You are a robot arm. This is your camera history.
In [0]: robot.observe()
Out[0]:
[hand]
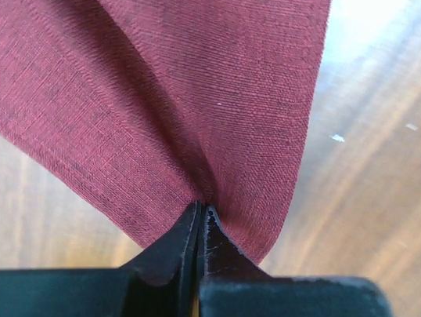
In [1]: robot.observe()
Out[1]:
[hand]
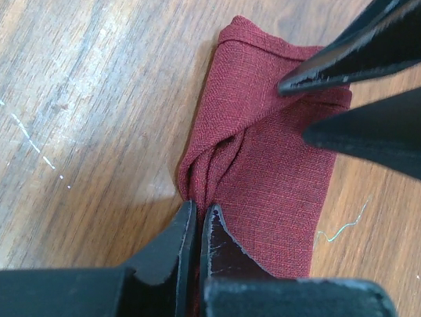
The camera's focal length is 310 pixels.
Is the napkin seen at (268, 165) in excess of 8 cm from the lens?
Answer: yep
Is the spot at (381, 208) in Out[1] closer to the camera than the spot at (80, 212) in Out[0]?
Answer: nope
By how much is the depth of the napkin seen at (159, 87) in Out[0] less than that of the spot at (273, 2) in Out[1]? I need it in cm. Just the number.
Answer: 4.8
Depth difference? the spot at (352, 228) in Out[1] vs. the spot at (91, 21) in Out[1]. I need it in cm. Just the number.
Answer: 6.1
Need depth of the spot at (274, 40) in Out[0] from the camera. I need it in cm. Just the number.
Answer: 11.3
